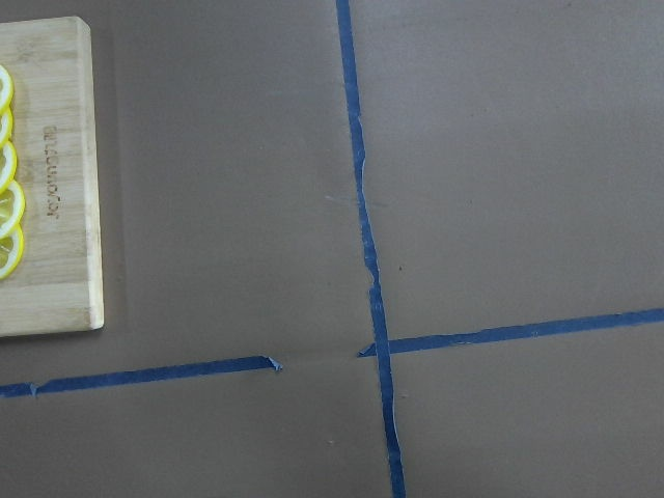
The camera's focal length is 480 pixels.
depth at the spot at pixel x=183, y=403 (inches): 14.4
camera-to-spot at pixel x=572, y=457 distance (inches): 13.9
estimated depth of the spot at pixel x=37, y=356 (inches): 14.6
depth to the spot at pixel x=404, y=137 (inches): 14.6
